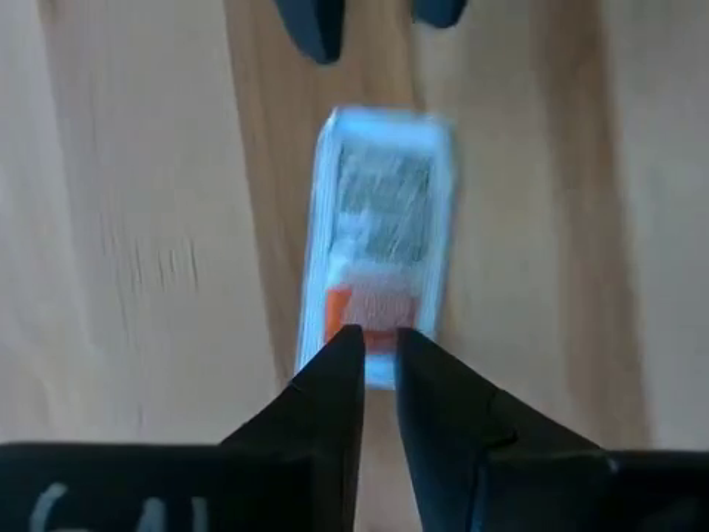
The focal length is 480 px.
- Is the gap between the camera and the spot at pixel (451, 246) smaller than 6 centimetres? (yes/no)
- no
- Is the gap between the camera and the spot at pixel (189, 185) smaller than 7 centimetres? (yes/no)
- no
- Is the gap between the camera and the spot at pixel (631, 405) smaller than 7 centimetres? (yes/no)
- no
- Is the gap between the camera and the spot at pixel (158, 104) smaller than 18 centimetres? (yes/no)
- yes
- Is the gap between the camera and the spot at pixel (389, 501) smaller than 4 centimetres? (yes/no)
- no
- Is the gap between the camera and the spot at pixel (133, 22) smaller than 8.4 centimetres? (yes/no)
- no
